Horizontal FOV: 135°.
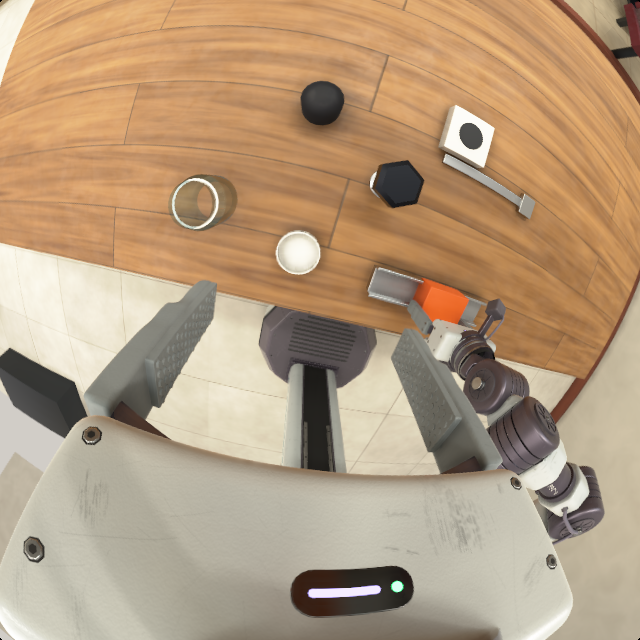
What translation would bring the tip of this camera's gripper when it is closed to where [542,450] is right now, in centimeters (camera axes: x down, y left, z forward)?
(12.8, -22.7, 3.8)

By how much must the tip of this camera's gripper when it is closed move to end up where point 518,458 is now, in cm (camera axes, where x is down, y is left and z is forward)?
(14.0, -20.9, 5.5)

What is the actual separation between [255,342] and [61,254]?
3.576 ft

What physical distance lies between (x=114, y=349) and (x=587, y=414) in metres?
3.973

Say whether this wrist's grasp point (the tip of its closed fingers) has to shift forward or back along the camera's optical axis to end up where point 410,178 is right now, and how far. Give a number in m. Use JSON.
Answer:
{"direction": "forward", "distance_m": 0.183}

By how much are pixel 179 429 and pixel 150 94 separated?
211.2 cm

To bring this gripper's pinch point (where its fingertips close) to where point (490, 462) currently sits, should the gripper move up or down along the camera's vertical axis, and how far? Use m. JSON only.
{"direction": "down", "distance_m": 0.045}

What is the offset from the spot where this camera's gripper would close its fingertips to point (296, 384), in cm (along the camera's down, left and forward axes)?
(25.6, 8.9, 91.9)

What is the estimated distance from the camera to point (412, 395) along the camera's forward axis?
123mm

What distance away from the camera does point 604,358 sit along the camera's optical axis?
4.991 ft

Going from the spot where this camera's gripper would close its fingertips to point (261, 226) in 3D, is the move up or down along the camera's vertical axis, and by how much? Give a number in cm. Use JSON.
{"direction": "up", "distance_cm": 16.6}

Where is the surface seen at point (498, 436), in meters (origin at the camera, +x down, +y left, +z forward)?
(0.125, -0.192, 0.230)

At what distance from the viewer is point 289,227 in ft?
1.488

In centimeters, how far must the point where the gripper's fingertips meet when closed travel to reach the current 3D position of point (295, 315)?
96.0

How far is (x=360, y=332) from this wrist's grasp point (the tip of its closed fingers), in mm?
1020

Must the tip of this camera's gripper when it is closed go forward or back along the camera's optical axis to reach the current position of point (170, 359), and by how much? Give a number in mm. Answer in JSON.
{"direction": "back", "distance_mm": 61}

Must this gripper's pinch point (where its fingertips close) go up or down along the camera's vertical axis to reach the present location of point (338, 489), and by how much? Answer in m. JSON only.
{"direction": "down", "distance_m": 0.028}

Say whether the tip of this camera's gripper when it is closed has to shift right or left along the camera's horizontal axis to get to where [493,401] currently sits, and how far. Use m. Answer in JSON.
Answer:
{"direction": "right", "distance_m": 0.203}

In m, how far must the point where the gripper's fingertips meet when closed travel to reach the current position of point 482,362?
0.262

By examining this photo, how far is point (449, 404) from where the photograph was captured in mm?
95
